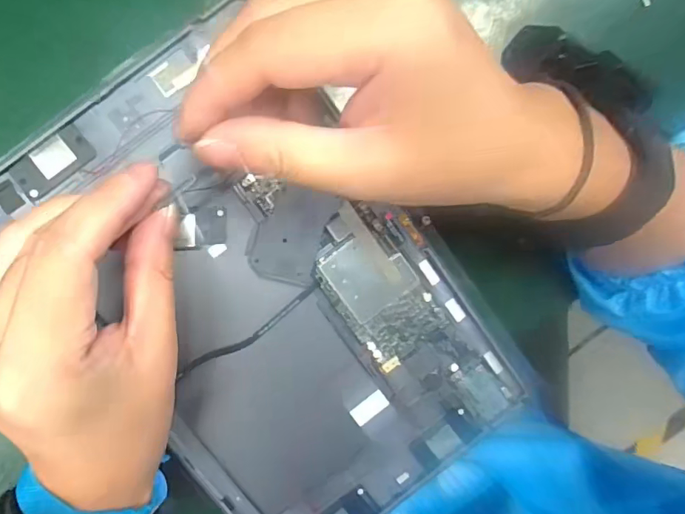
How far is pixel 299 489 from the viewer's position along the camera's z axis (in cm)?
24.6

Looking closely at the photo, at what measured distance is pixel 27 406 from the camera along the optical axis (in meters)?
0.121

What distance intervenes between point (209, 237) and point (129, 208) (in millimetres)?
89

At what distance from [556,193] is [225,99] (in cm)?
12.5

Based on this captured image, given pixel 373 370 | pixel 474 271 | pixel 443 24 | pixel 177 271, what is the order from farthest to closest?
pixel 474 271, pixel 373 370, pixel 177 271, pixel 443 24

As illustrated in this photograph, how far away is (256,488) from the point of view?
0.785ft

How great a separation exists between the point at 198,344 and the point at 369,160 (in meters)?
0.132

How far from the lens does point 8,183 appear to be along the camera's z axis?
20.8 centimetres

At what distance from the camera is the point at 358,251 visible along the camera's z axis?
0.813 feet

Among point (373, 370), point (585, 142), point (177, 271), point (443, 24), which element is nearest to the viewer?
point (443, 24)

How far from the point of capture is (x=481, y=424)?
265mm

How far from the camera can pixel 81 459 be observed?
0.483 ft

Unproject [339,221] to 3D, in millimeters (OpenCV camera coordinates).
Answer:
(-3, -17, 244)

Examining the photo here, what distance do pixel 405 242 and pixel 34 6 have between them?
220 mm

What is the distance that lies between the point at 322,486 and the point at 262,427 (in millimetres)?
46

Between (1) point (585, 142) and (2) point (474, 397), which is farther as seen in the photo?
(2) point (474, 397)

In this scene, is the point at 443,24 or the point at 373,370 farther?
the point at 373,370

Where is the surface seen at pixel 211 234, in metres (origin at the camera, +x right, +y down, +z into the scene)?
(-0.065, -0.010, 0.231)

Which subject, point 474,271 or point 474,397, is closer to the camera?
point 474,397

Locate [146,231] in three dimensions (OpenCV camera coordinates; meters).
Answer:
(-0.071, -0.009, 0.167)

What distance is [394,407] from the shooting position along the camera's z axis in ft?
0.843

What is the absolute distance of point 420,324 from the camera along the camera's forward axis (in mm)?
258

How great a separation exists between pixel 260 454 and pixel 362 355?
0.244 feet
